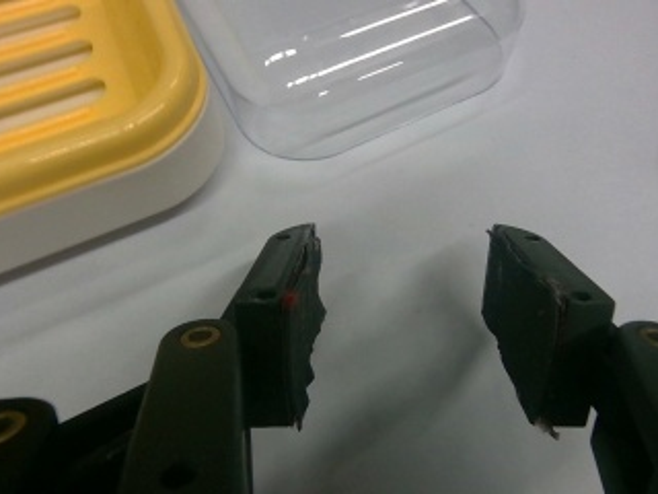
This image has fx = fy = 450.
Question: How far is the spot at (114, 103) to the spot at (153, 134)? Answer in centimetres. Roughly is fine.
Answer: 5

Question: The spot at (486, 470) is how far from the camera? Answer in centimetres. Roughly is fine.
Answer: 10

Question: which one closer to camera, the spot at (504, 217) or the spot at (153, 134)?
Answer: spot at (153, 134)

